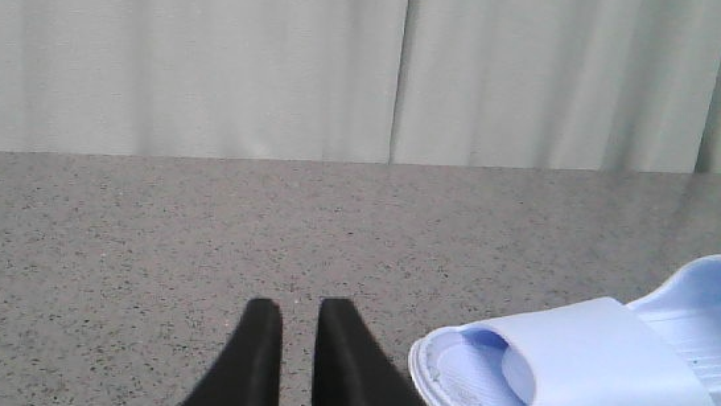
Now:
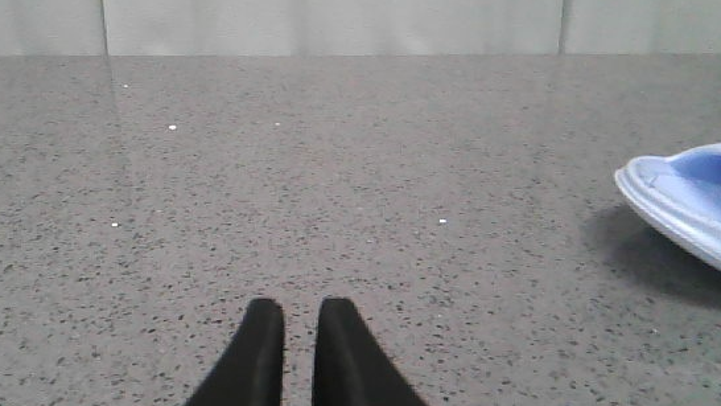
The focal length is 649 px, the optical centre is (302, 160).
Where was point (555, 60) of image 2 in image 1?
[383, 171]
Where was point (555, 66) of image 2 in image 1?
[383, 179]
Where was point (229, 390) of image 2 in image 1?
on the gripper
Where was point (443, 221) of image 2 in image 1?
hidden
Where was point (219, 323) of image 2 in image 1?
out of view
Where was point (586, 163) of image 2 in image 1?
[397, 307]
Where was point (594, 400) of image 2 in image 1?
out of view
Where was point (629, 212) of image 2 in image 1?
hidden
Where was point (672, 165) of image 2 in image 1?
[462, 334]
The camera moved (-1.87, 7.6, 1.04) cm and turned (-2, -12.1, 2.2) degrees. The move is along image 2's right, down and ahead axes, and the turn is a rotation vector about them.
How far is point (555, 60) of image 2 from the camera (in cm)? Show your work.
Same point in image 1: (383, 171)
Lens distortion: small
Corrected for the turn = (383, 171) rotated by (2, 12.1, -2.2) degrees = (528, 142)
Disparity in y = 142 - 60 = 82 px
Pixels from centre = 142 - 160 = -18 px
Depth = (focal length * move down - pixels from centre * move ahead) / disparity = (649 * 7.6 - (-18) * 1.04) / 82 = (4932.4 - (-18.72)) / 82 = 4951.12 / 82 = 60.4 cm
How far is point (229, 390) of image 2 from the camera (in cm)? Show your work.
Same point in image 1: it moves with the camera, so can't triangulate
Depth ~ 8.2 cm
